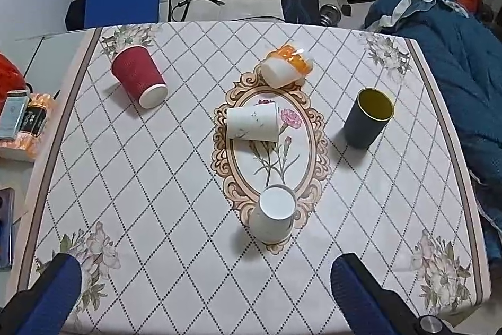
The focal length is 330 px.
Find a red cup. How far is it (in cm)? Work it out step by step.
Position in the image: (139, 75)
Endpoints: (122, 87), (157, 68)
Span in the image = sqrt((157 - 122)^2 + (87 - 68)^2) = 40 px
Physical span ≈ 7.9 cm
Distance = focal length * physical span / span in the image = 330 * 7.9 / 40 = 65.2 cm
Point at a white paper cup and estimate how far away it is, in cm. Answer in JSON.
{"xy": [273, 213], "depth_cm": 43.7}
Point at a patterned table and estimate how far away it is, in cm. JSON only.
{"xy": [181, 280], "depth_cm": 48.4}
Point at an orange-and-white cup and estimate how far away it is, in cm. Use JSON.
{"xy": [285, 64], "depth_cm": 60.5}
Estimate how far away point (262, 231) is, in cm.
47.7
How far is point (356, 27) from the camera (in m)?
1.849
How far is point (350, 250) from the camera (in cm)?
49.0
